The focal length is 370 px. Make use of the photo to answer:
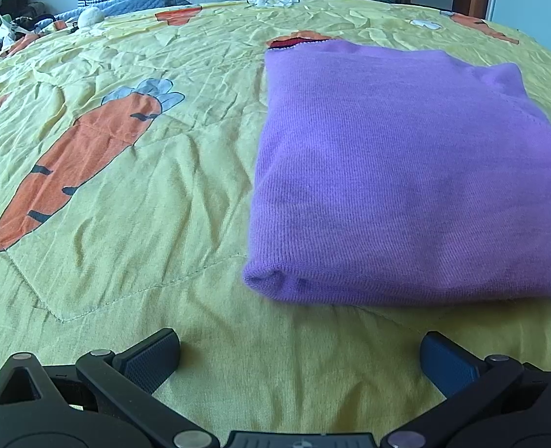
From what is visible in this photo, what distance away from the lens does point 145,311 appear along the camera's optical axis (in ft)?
0.496

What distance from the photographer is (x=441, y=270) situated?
14.6 centimetres

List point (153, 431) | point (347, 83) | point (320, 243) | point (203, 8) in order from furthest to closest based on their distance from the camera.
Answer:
point (203, 8) → point (347, 83) → point (320, 243) → point (153, 431)

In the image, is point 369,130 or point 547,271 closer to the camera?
point 547,271

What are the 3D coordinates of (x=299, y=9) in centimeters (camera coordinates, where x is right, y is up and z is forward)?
(3.6, 38.1, 56.6)

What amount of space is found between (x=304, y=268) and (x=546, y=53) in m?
0.672

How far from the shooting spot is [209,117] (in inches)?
10.70

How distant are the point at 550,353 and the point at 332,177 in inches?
5.44

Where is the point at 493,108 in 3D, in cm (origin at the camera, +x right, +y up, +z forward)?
(15.9, 8.9, 22.6)

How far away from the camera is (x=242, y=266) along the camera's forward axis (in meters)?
0.167

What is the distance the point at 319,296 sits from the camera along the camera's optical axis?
0.484ft

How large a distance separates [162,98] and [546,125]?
31.7 cm

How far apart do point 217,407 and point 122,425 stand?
0.222 feet

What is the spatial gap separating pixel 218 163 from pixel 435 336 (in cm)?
16.2

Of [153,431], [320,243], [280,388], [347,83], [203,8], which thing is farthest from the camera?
[203,8]

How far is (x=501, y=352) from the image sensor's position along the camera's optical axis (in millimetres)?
127

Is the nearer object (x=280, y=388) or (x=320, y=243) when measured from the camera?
(x=280, y=388)

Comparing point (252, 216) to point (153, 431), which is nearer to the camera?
point (153, 431)

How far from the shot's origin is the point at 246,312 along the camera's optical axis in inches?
5.88

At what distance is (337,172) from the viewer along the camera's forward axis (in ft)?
0.600

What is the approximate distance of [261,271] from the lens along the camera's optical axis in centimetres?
14.0

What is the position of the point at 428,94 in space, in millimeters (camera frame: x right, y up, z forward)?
(107, 95, 234)

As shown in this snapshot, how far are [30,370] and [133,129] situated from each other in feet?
0.764
